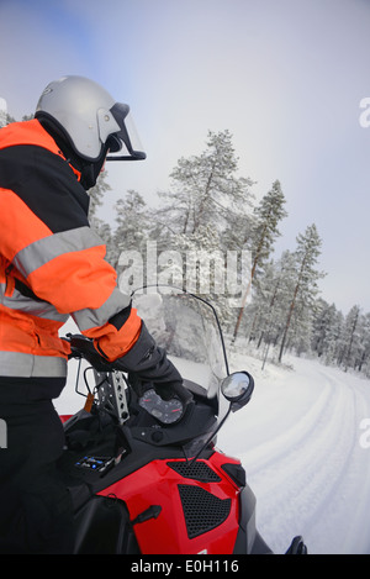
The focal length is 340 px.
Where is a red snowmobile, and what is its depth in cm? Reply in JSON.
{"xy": [160, 447], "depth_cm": 111.5}
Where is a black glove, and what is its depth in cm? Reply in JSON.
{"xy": [152, 369], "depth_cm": 92.9}
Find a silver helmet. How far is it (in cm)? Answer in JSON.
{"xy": [90, 119], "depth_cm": 106.0}
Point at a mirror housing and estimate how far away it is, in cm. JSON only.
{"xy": [238, 389], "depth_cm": 109.5}
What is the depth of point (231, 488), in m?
1.175
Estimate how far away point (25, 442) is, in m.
0.890
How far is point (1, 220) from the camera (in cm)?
81.3
